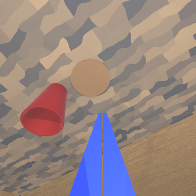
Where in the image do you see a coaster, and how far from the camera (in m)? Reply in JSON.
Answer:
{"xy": [90, 77], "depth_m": 0.281}

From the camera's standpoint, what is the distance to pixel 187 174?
2.025 metres

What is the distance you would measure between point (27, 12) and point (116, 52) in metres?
0.179

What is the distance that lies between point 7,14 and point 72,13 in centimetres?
11.3

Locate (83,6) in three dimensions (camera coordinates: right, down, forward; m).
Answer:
(-0.026, -0.164, 0.212)

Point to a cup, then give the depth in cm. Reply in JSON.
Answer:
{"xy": [45, 116], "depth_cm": 26.0}

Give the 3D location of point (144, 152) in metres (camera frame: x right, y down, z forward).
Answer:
(0.633, 0.741, 1.585)

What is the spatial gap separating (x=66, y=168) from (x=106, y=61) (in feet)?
1.534

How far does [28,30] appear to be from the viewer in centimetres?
22.7

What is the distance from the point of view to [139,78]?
0.293m

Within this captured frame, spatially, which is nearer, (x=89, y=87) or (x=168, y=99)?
(x=89, y=87)

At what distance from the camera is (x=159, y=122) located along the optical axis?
0.382 metres

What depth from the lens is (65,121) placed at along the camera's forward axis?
35.6 centimetres

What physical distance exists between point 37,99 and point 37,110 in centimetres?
4.8

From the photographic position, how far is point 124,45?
0.820 feet

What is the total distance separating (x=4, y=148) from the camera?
0.407 meters

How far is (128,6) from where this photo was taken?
0.704 feet
